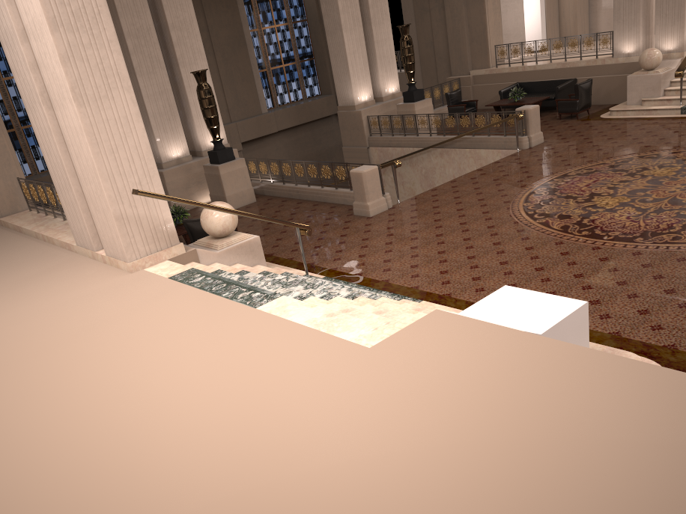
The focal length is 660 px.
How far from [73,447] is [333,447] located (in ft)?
6.06

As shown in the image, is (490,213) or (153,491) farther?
(490,213)

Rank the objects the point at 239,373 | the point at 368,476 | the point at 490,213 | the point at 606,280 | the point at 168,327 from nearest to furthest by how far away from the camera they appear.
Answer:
the point at 368,476 → the point at 239,373 → the point at 168,327 → the point at 606,280 → the point at 490,213

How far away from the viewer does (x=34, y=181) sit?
11.4m

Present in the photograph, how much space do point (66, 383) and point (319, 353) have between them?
2128 millimetres

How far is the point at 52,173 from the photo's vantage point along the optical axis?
8.76 m

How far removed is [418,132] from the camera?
1693cm

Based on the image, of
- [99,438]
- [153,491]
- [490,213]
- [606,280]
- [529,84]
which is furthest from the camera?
[529,84]

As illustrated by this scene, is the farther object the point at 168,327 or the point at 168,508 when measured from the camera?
the point at 168,327

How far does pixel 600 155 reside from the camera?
13.0m

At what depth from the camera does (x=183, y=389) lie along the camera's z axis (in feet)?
15.9

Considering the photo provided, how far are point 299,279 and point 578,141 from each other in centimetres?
879

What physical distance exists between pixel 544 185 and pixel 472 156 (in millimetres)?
4119

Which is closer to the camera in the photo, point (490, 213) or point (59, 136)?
point (59, 136)

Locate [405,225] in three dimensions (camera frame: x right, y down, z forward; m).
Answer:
(1.03, -0.51, 11.00)

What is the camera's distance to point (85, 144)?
7494mm

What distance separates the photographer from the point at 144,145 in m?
7.85

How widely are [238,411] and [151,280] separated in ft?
11.5

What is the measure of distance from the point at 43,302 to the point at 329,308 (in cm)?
351

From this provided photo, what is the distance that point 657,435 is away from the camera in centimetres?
339

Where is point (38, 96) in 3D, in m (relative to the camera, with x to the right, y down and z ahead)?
(-3.57, -1.87, 8.06)

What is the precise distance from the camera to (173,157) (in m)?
15.0

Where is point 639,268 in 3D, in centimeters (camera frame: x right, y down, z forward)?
(347, 14, 773)
